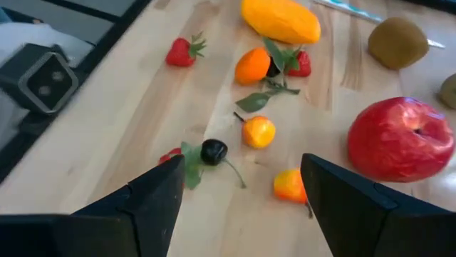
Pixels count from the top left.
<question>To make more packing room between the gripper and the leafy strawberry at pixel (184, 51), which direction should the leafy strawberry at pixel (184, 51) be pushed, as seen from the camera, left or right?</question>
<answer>left</answer>
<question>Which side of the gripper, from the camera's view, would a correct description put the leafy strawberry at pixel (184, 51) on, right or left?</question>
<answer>left</answer>
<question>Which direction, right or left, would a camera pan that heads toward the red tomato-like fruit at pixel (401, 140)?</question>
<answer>right</answer>
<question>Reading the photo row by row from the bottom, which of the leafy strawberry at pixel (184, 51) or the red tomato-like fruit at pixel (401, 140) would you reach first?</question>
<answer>the red tomato-like fruit</answer>
